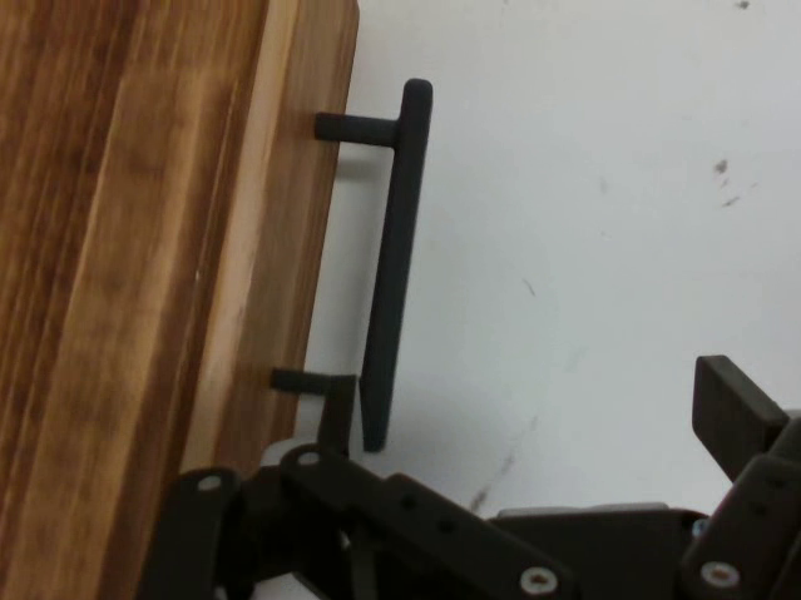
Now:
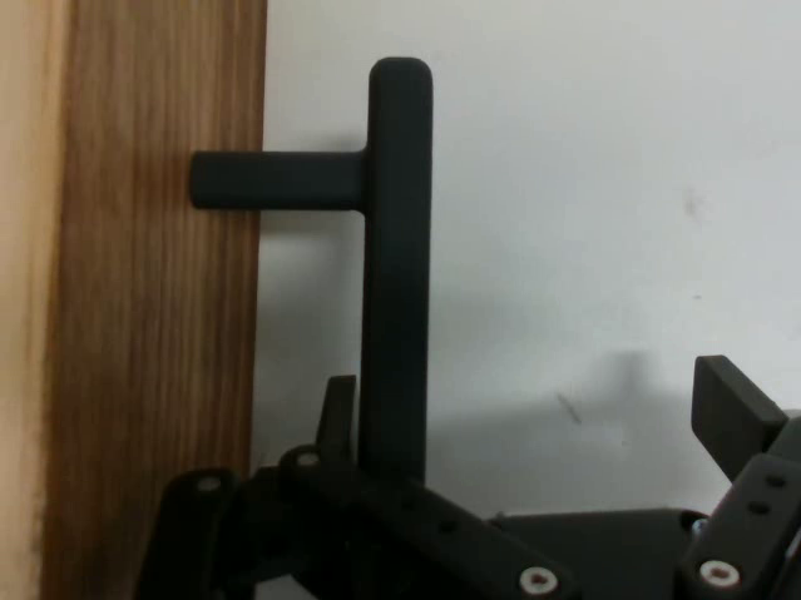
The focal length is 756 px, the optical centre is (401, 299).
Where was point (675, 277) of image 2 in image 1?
[581, 217]
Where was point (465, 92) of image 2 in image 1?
[480, 111]
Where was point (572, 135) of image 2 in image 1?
[535, 139]
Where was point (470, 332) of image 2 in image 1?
[468, 237]
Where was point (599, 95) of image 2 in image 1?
[552, 120]
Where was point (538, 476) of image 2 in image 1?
[496, 315]
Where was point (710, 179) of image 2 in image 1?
[605, 168]
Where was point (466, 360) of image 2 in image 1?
[464, 251]
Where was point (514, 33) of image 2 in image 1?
[509, 83]
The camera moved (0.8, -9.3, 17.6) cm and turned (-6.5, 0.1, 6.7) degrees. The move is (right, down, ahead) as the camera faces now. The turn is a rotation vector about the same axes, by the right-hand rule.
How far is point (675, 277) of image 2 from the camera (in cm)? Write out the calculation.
Same point in image 1: (581, 217)
Lens distortion: small
Corrected for the turn = (581, 217) rotated by (6.5, -0.1, -6.7) degrees = (567, 108)
Shift in y = 108 - 277 = -169 px
Pixels from centre = 108 - 299 = -191 px
Depth = (focal length * move down - pixels from centre * move ahead) / shift = (756 * (-9.3) - (-191) * 17.6) / (-169) = (-7030.8 - (-3361.6)) / (-169) = -3669.2 / (-169) = 21.7 cm
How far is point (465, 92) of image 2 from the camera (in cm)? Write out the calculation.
Same point in image 1: (480, 111)
Lens distortion: small
Corrected for the turn = (480, 111) rotated by (6.5, -0.1, -6.7) degrees = (453, 9)
Shift in y = 9 - 92 = -83 px
Pixels from centre = 9 - 299 = -290 px
Depth = (focal length * move down - pixels from centre * move ahead) / shift = (756 * (-9.3) - (-290) * 17.6) / (-83) = (-7030.8 - (-5104)) / (-83) = -1926.8 / (-83) = 23.2 cm
